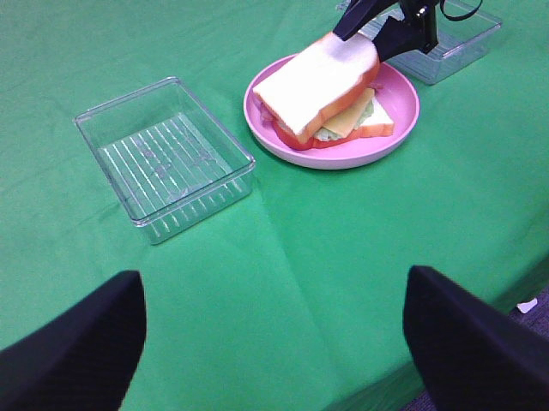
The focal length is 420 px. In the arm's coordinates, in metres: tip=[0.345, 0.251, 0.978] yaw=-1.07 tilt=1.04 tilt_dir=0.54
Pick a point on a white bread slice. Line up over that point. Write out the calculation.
White bread slice: at (321, 81)
Spot straight below the gripper: below the image
Gap right in the image ≈ 0.050 m
Gap up in the image ≈ 0.349 m
Image right, in the arm's axes = (cos(yaw), sin(yaw)) = (cos(-1.07), sin(-1.07)) = (0.480, -0.877)
Image up, in the arm's axes = (-sin(yaw), cos(yaw)) = (0.877, 0.480)
Move = gap right × image right + gap up × image up = 0.050 × (0.480, -0.877) + 0.349 × (0.877, 0.480) = (0.330, 0.124) m
New position = tip + move = (0.345, 0.251) + (0.330, 0.124) = (0.675, 0.375) m
Distance to move = √(0.330² + 0.124²) = 0.353 m
Lined up before moving (within 0.02 m)? 0.353 ≥ 0.02, so no
